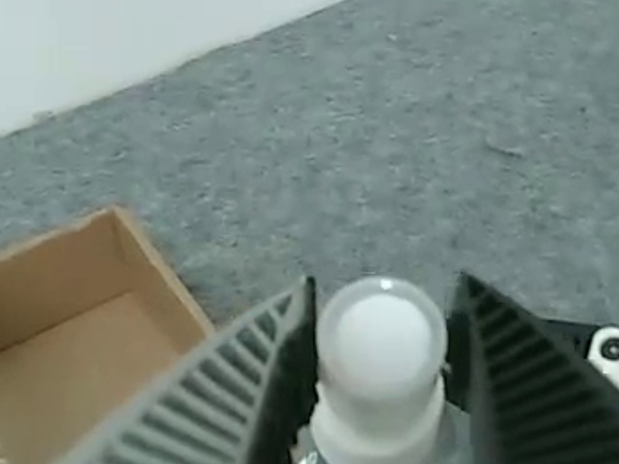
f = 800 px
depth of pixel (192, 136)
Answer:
Approximately 43.9 centimetres.
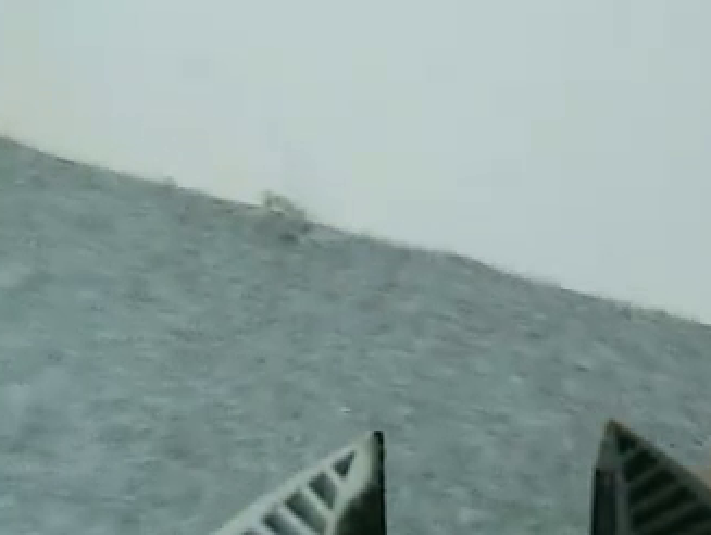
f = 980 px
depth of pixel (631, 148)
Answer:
Approximately 48.7 centimetres.
